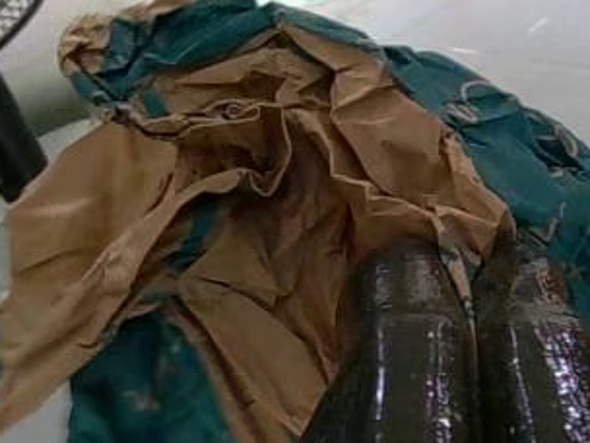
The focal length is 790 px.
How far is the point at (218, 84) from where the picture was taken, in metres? I'd estimate 0.14 m.
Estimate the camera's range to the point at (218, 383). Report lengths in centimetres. About 13 cm.
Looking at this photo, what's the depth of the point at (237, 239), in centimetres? The depth is 13 cm.
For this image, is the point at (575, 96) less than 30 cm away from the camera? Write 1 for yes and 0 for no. 0
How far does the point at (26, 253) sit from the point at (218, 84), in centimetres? They're about 4 cm apart.
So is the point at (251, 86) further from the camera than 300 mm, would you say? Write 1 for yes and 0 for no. 0
